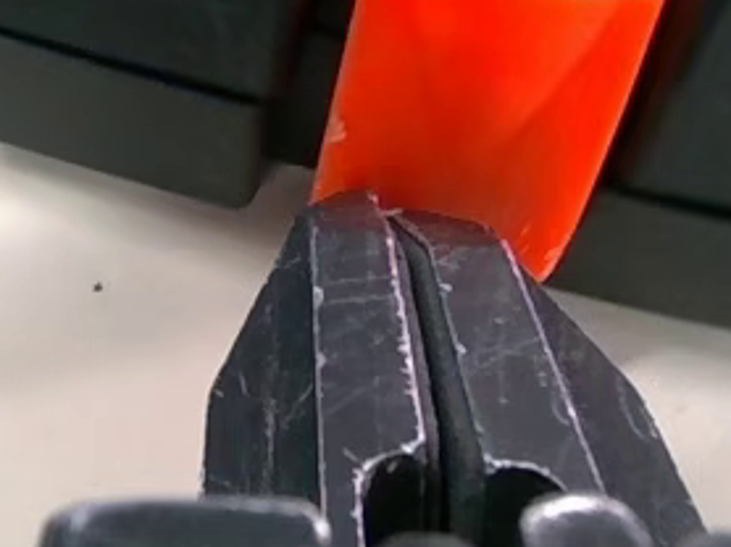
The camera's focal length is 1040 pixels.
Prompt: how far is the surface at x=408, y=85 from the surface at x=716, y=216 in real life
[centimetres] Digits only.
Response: 4

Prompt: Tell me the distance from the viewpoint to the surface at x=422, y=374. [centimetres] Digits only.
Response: 7

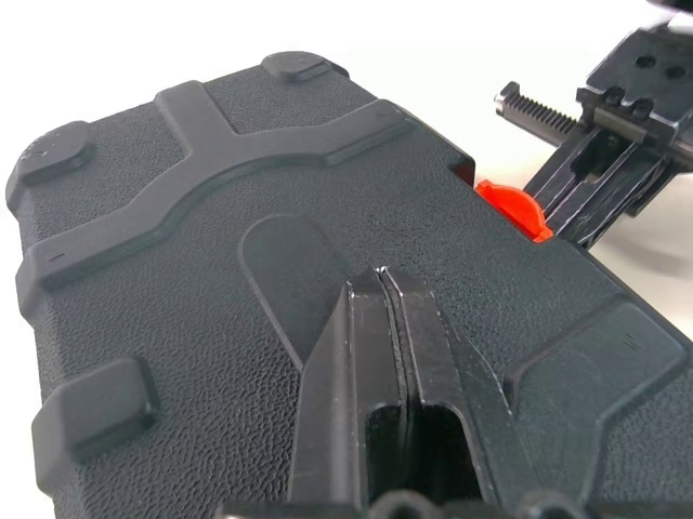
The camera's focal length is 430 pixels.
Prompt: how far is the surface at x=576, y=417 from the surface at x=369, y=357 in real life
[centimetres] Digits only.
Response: 6

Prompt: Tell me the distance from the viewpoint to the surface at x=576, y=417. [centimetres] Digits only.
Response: 9

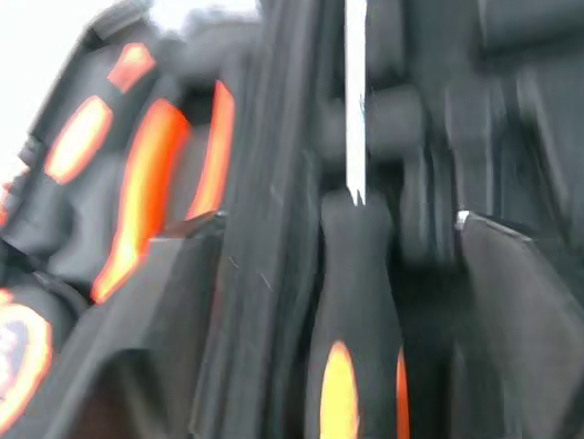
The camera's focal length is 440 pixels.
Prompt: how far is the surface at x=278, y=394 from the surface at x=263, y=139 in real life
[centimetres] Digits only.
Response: 8

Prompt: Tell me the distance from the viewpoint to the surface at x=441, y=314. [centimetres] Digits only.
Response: 11

